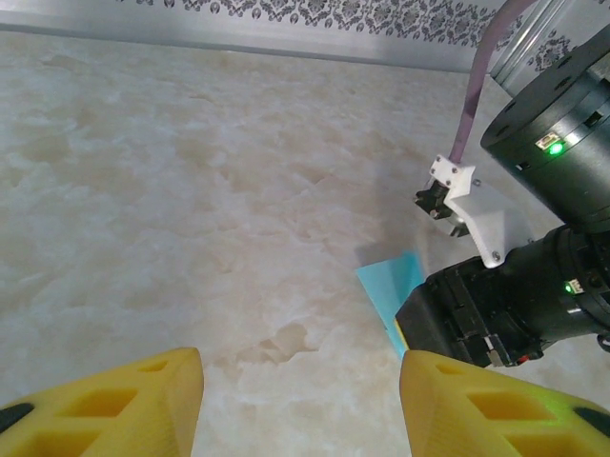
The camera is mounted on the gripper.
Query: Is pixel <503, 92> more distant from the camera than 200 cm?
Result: no
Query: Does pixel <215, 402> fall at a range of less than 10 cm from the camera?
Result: no
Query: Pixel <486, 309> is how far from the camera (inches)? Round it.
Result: 8 in
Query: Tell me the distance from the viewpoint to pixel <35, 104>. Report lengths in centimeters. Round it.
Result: 37 cm
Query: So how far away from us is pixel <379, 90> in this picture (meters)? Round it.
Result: 0.58 m
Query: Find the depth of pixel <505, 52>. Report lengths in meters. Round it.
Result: 0.75 m
